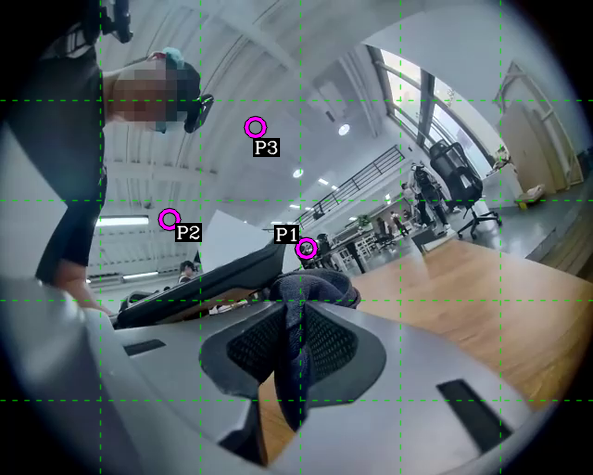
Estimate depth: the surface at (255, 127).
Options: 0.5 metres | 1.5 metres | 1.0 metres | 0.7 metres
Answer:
1.5 metres
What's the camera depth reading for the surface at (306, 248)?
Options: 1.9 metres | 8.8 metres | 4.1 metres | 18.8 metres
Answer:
4.1 metres
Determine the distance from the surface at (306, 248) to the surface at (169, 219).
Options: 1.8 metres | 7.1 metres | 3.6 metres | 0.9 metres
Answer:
3.6 metres
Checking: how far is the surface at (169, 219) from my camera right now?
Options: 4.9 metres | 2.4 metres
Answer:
2.4 metres
